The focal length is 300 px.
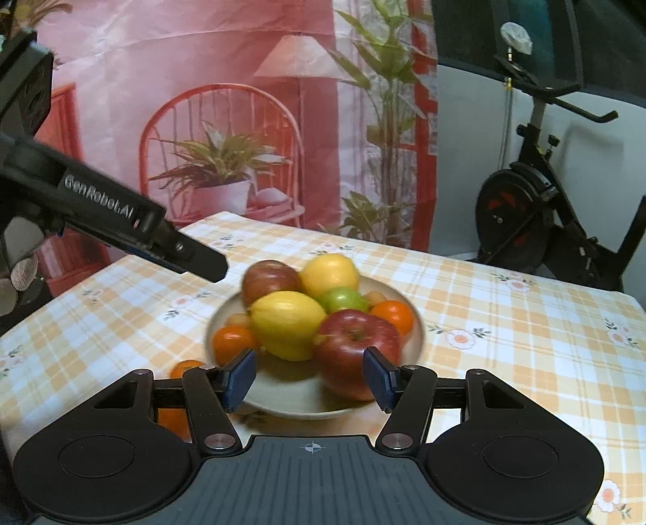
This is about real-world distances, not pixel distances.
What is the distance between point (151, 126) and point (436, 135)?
2.801 feet

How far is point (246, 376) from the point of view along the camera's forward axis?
0.375 feet

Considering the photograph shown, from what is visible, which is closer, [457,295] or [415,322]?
[415,322]

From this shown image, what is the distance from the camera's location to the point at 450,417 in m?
0.190

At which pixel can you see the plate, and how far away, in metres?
(307, 400), 0.218 metres

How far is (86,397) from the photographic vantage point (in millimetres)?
214

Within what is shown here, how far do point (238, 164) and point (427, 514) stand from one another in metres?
0.745

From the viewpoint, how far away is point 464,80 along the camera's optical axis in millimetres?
1067

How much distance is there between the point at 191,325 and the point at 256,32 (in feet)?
2.229

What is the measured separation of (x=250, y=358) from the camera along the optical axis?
0.120 meters

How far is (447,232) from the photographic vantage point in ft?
4.703

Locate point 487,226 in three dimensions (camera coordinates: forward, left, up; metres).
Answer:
(1.231, -0.845, 0.267)

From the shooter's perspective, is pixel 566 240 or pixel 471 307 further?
pixel 566 240

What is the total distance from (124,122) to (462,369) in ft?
2.471

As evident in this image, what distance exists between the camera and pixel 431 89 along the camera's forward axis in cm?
77.6

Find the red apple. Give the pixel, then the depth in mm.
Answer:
[357, 341], 186 mm

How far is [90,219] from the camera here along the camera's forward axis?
99 millimetres

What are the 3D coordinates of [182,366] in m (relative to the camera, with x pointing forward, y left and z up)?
(0.215, 0.098, -0.065)

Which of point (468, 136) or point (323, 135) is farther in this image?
point (468, 136)
